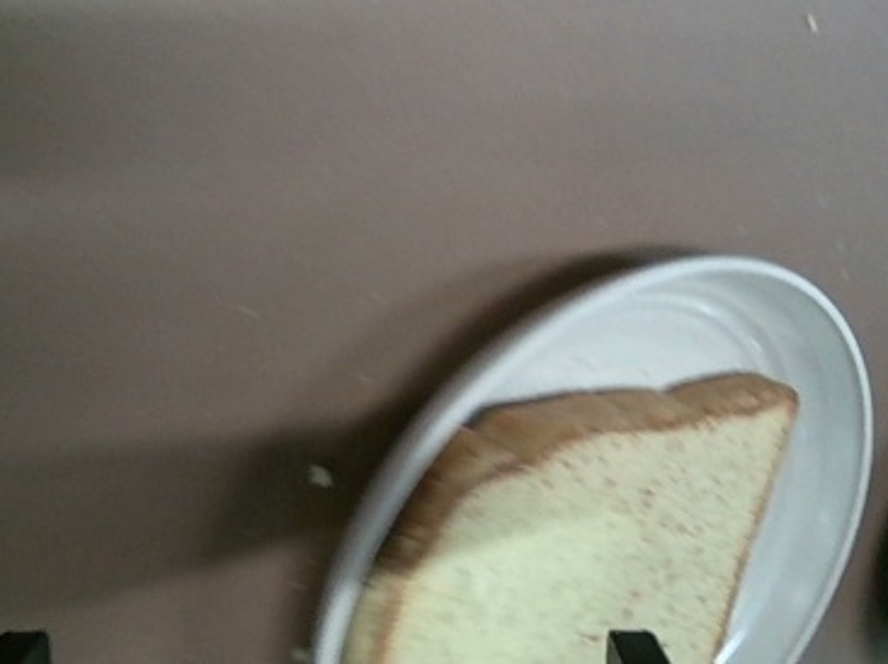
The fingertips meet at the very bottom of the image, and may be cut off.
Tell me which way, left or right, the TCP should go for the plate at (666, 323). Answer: right
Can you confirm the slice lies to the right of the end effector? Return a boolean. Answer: true
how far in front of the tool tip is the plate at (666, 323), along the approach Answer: around 0.106 m
